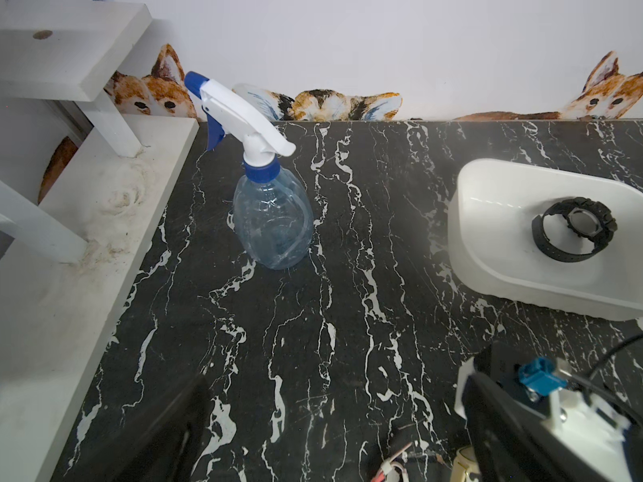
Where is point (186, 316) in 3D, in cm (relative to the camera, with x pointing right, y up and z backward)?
(-14.8, -7.8, -31.1)

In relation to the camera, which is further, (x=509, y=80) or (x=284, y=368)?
(x=509, y=80)

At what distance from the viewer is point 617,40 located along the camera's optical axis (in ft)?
1.27

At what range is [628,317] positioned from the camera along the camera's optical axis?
0.27 meters

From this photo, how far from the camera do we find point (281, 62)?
16.60 inches

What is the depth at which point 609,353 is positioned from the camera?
27.3 centimetres

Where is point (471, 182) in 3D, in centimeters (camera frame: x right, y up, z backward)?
(19.4, 7.0, -33.3)

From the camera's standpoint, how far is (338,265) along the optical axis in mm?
338

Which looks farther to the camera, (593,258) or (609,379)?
(593,258)

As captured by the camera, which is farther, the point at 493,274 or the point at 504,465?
the point at 493,274

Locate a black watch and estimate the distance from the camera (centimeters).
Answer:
[574,227], 32.2 centimeters

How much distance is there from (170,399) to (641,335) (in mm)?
450

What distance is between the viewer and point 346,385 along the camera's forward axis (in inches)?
10.80

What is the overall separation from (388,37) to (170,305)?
0.45 metres

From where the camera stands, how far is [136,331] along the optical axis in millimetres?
305

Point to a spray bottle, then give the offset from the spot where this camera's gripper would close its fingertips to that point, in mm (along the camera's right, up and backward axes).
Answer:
[270, 217], offset (-53, 70, -164)

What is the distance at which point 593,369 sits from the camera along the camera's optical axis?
10.48 inches

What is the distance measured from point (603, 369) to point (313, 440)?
31.3 cm

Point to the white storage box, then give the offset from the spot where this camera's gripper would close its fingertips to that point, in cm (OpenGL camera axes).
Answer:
(498, 200), offset (23.5, 10.0, -25.4)

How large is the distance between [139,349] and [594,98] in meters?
0.79
